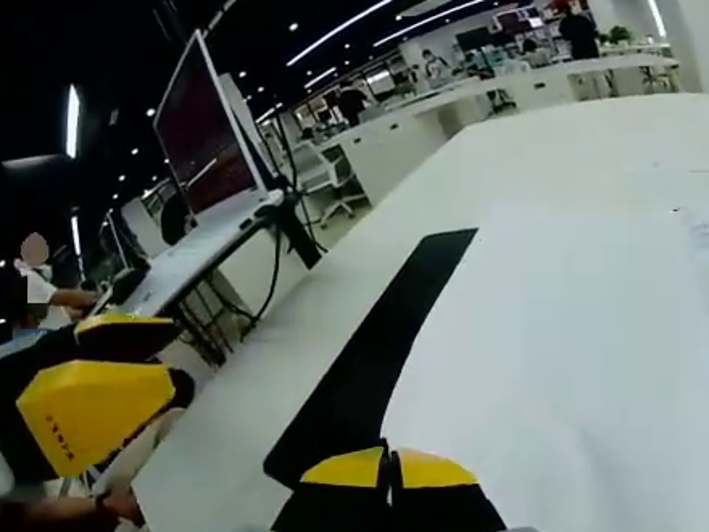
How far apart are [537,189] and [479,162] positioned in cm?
22.4

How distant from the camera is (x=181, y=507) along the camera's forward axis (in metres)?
0.215

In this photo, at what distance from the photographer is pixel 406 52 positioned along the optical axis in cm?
538.6

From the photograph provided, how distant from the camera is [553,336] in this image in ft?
0.619

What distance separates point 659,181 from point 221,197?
584mm

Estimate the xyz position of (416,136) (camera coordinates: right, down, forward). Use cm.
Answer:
(44.5, -98.1, 239.5)

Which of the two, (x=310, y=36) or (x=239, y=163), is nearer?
(x=239, y=163)

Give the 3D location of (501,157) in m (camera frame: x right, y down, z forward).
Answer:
(0.264, -0.207, 0.562)

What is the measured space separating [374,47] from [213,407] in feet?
21.423

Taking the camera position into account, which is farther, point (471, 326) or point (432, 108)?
point (432, 108)

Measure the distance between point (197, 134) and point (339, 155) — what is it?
289.7 centimetres

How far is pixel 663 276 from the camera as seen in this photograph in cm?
16.5

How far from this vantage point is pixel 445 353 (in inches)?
9.11

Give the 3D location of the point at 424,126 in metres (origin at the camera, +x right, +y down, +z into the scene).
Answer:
(0.520, -1.095, 2.453)

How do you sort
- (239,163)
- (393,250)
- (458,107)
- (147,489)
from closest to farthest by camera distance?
(147,489), (239,163), (393,250), (458,107)

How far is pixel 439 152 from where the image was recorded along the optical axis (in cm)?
80.0

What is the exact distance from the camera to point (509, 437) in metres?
0.149

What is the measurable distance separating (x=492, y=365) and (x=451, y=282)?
0.115 meters

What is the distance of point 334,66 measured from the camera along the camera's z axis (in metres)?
5.408

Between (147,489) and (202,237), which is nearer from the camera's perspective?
(147,489)

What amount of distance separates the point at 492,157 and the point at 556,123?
0.731ft

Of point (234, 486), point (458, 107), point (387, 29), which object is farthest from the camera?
point (387, 29)

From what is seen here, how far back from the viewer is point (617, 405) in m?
0.124
